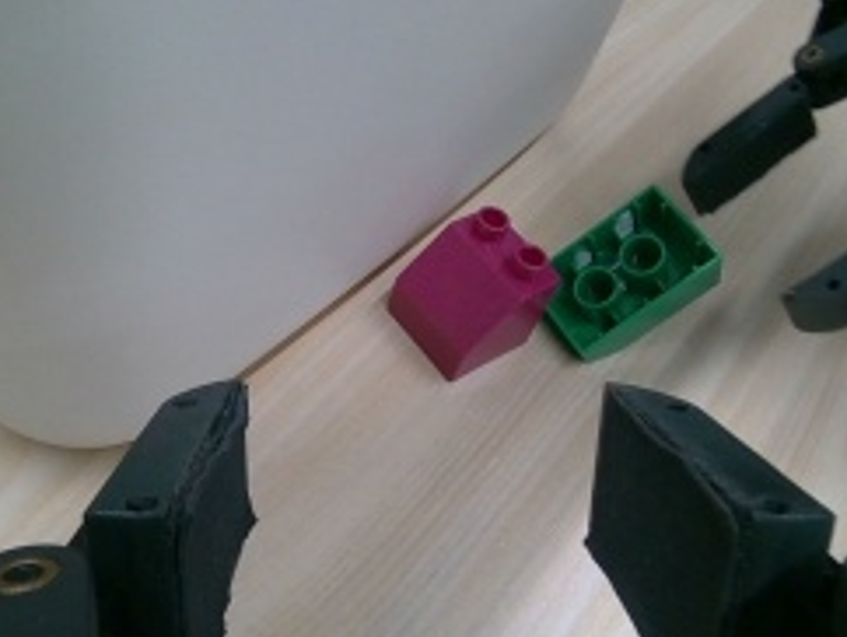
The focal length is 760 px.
From end to end, how long is the bright green studded brick at (642, 264)?

Approx. 2.1 inches

In this image, is the magenta block at (477, 288) narrower than 0.8 inches?

No

I need the width of the bright green studded brick at (642, 264).

Approx. 1.4 inches

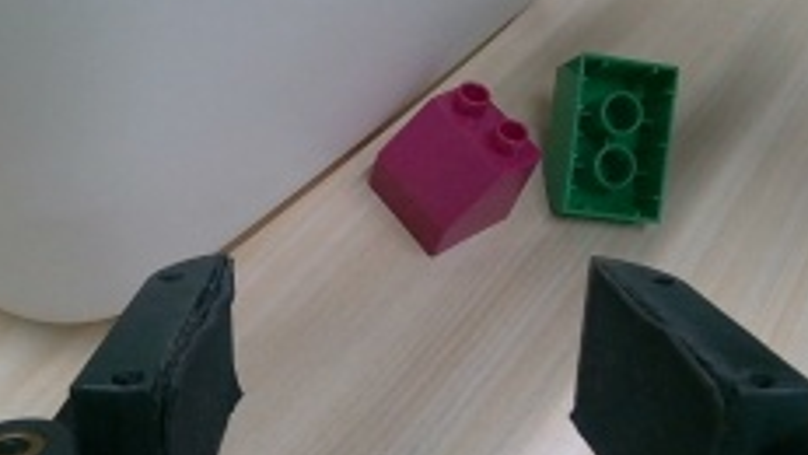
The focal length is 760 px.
In this image, is the small magenta sloped brick at (452, 169) narrower than 1 inch?

No

